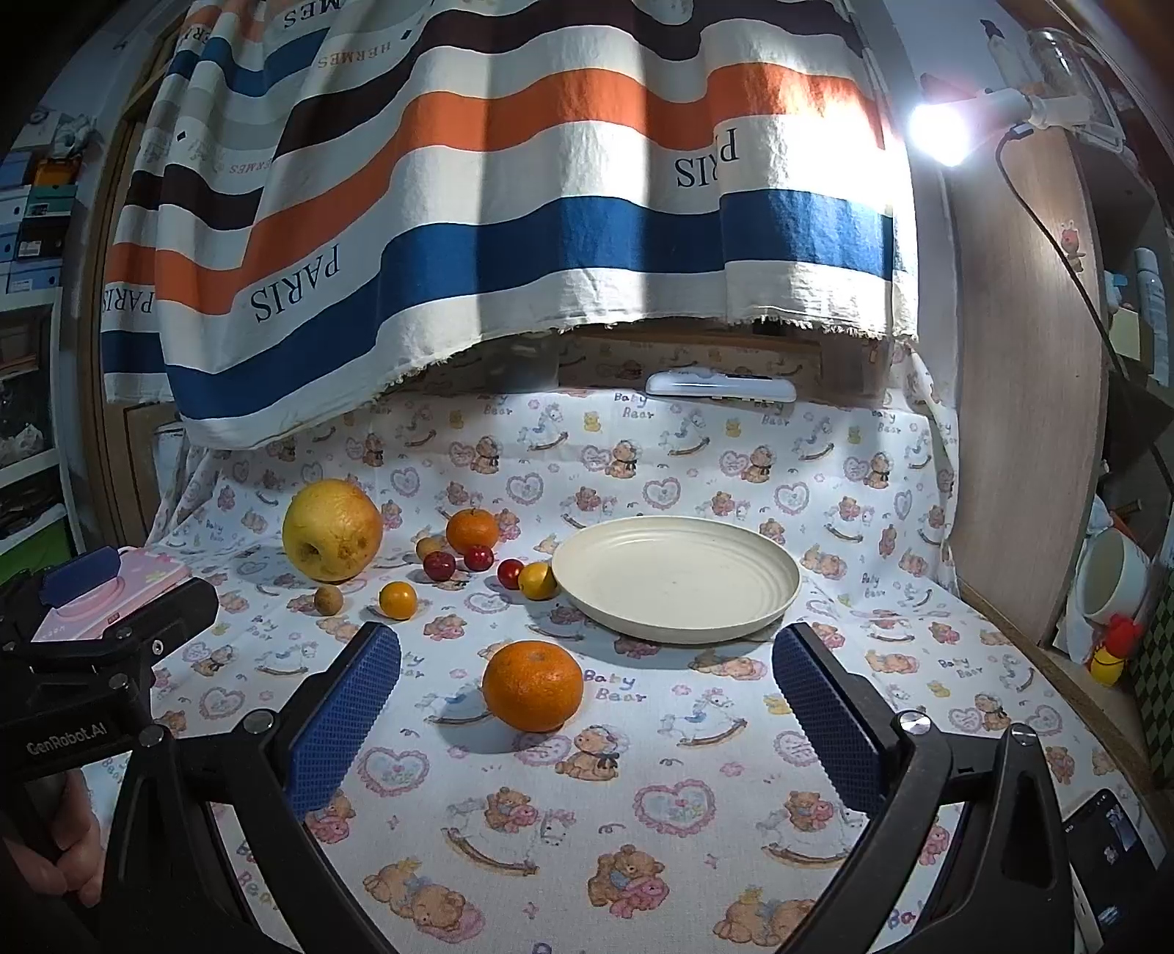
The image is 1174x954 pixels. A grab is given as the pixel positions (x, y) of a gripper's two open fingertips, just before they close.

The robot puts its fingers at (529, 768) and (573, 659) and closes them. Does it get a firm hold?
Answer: Yes

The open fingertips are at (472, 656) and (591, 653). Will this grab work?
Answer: No

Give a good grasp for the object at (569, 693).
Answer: [[467, 707], [603, 699]]

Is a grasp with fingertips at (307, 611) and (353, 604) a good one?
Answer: Yes

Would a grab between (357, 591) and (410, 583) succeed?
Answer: No

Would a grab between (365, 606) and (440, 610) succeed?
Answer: Yes

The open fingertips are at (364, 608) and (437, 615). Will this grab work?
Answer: Yes

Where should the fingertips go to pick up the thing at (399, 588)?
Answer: [[374, 607], [427, 613]]

